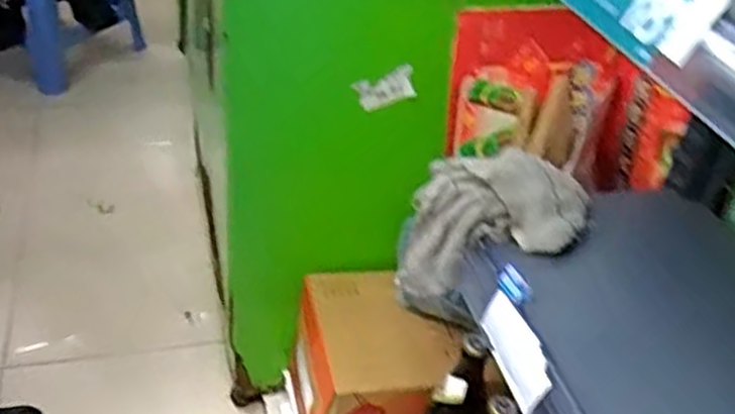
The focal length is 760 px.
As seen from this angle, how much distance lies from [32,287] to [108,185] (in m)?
0.315

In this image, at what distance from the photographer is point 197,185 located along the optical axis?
159.0 centimetres

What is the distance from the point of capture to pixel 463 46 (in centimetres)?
86.7

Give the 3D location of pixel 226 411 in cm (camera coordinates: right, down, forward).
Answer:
(-22.1, 32.1, 119.0)

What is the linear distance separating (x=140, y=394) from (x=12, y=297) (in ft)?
1.042

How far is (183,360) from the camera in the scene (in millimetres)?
1255

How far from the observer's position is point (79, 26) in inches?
81.16

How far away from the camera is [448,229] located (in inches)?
26.11

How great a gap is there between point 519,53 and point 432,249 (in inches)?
12.64

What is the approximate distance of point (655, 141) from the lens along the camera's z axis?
894mm

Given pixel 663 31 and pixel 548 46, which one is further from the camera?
pixel 548 46

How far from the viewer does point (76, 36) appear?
2142 millimetres

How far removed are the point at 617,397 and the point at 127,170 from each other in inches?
51.29

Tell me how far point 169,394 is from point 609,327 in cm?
81.8

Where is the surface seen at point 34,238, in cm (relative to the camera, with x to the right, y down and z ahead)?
(-64.1, 6.1, 146.1)

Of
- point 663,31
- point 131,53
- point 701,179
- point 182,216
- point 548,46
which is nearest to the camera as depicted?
point 663,31

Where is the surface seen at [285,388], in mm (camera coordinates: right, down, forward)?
(-124, 273, 1141)

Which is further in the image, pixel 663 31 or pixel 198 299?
pixel 198 299

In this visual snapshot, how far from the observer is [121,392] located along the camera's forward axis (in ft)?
4.005

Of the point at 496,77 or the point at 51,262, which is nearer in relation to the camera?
the point at 496,77

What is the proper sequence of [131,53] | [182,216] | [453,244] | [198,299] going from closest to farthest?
[453,244] → [198,299] → [182,216] → [131,53]

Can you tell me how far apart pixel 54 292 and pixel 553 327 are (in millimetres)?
1048

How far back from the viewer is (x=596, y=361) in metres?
0.596
